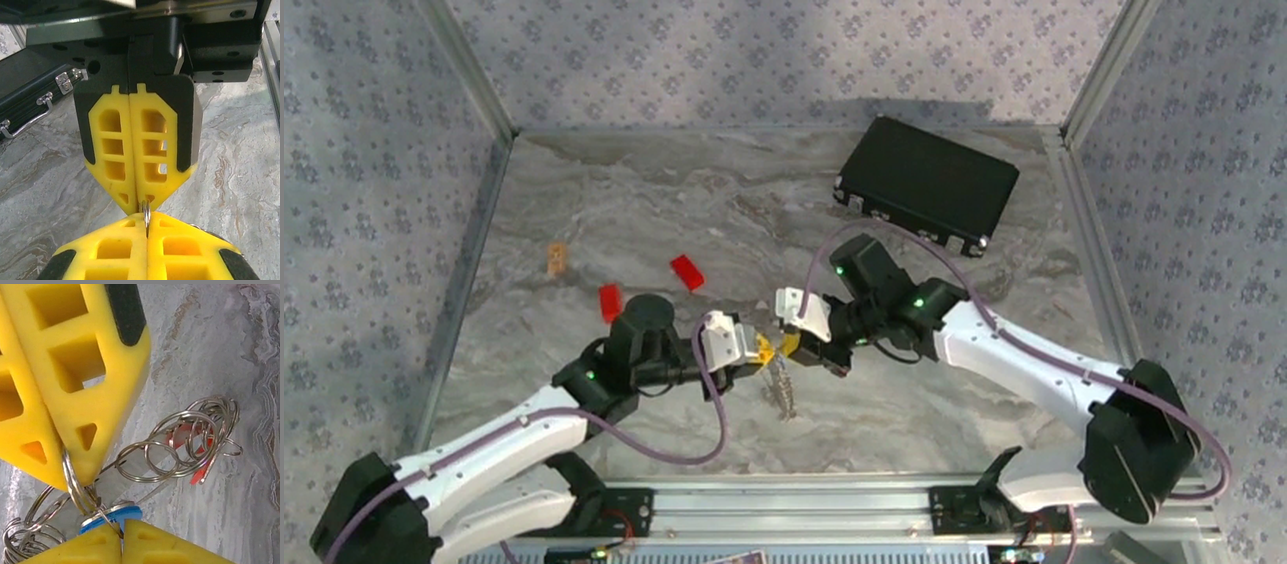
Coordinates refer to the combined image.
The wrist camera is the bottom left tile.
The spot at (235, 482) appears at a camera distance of 25.7 cm.
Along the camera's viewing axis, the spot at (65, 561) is 7.1 cm out.
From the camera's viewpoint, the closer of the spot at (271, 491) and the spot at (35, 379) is the spot at (35, 379).
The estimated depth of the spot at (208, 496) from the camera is 25.1 cm.
